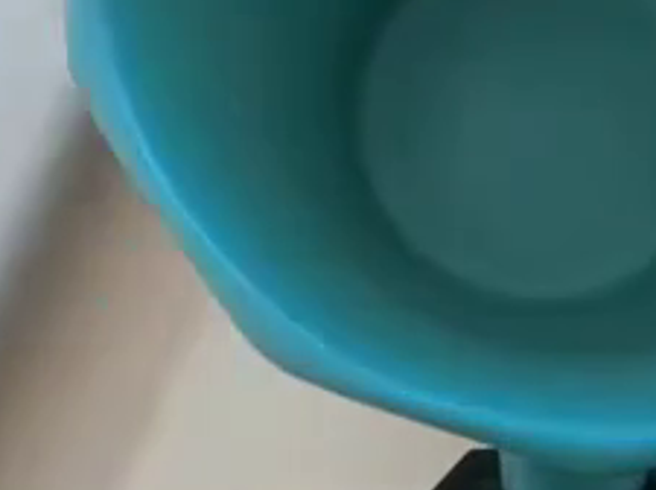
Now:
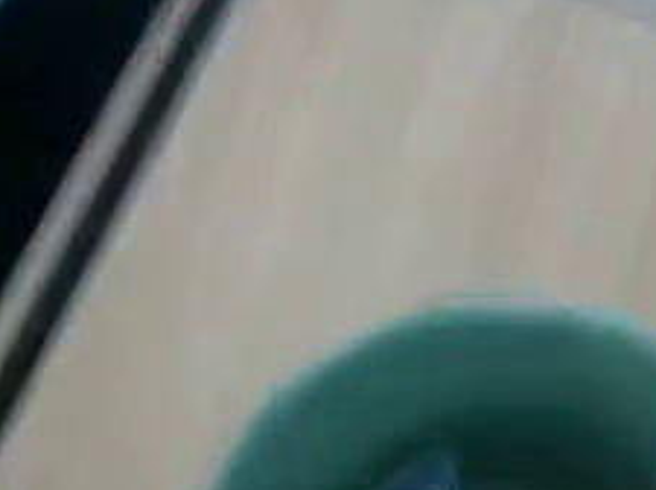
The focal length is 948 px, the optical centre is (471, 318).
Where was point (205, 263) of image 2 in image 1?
out of view
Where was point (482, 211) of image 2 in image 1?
out of view
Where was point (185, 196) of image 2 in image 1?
out of view
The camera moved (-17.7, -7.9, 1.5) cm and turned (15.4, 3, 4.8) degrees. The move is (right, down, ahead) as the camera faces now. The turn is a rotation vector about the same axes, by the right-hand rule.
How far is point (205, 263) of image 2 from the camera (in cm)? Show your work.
In image 1: out of view, so can't triangulate
Depth ≈ 23.1 cm
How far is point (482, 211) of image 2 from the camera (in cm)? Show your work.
In image 1: out of view, so can't triangulate
Depth ≈ 23.9 cm
